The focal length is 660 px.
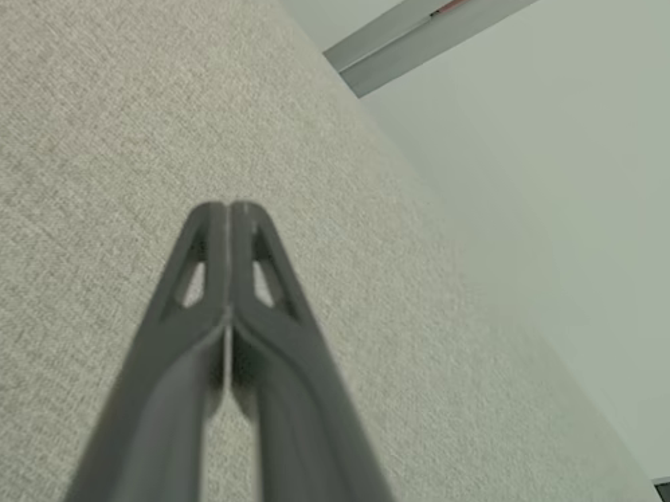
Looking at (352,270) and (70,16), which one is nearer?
(70,16)

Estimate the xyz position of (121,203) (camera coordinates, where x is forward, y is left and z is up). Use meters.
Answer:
(0.206, 0.069, 0.016)

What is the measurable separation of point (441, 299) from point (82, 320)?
0.256m

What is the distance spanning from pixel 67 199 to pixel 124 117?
0.154ft

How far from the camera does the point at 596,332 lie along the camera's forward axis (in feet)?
3.448

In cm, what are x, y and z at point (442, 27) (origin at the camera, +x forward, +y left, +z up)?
(72.6, -11.9, 24.8)

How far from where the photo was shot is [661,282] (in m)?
0.976

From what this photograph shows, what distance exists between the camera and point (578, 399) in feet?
1.904

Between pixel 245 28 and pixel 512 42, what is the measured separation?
1.590 feet

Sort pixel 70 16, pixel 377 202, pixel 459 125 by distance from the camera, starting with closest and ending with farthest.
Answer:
pixel 70 16
pixel 377 202
pixel 459 125

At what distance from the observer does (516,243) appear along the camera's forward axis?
936mm

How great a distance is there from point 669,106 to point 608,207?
0.149 metres

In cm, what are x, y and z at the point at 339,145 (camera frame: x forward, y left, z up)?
(37.0, -0.3, 6.1)

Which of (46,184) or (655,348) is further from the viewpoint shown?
(655,348)

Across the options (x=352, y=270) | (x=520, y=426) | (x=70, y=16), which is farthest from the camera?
(x=520, y=426)

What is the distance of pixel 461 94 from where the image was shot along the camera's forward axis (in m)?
0.783

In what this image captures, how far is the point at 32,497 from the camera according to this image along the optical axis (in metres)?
0.152

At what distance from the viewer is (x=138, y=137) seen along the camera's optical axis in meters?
0.224

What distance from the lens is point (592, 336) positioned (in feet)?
3.461

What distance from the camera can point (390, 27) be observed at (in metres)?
0.725

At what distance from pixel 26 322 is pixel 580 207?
82.8cm

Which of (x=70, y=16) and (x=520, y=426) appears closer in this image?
(x=70, y=16)
